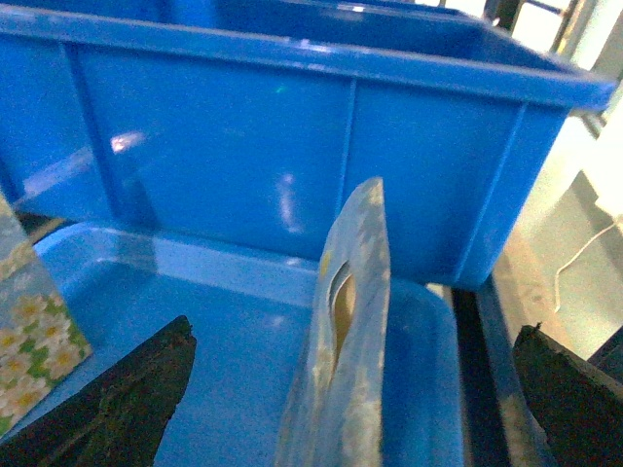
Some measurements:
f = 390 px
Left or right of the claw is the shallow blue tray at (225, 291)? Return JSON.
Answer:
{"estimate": "left"}
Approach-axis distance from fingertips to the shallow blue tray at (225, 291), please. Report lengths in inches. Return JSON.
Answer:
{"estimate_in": 6.8}
